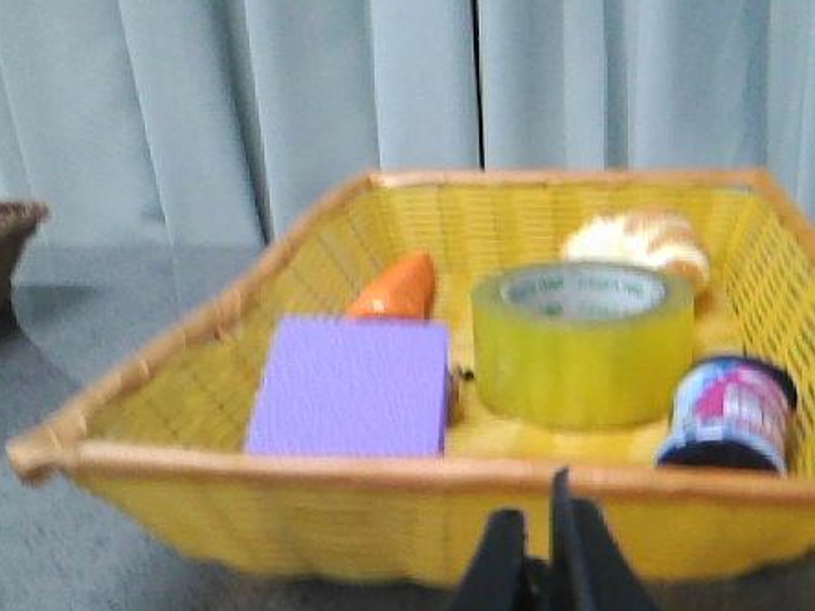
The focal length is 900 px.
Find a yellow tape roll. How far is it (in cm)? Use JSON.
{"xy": [580, 344], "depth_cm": 40.3}
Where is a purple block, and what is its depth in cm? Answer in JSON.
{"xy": [347, 386], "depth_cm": 30.1}
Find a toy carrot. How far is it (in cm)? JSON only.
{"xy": [401, 292], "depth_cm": 50.5}
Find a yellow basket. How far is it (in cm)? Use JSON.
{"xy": [700, 523], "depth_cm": 27.4}
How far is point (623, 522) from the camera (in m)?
0.275
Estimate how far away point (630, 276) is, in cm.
47.8
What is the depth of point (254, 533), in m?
0.290
